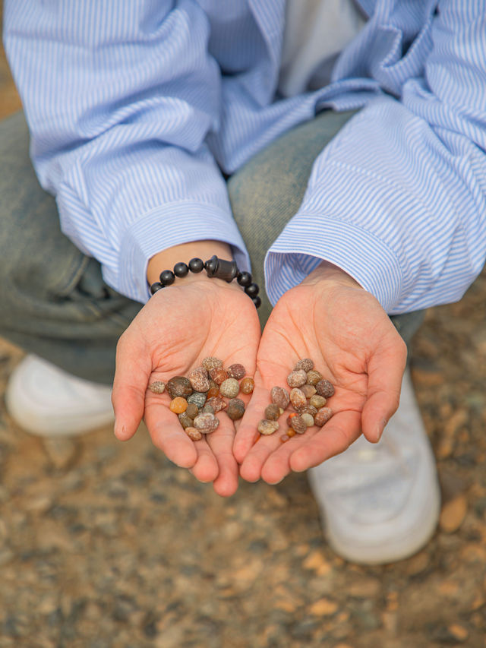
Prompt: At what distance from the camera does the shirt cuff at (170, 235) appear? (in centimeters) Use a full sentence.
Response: In camera coordinates, the shirt cuff at (170, 235) has a depth of 73.5 centimeters.

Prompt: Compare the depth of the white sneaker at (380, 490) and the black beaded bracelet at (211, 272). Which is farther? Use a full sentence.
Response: Comparing the black beaded bracelet at (211, 272) and the white sneaker at (380, 490), the more distant object is the white sneaker.

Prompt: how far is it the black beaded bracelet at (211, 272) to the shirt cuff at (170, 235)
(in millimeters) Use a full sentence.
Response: The black beaded bracelet at (211, 272) and the shirt cuff at (170, 235) sit about 49 millimeters from each other.

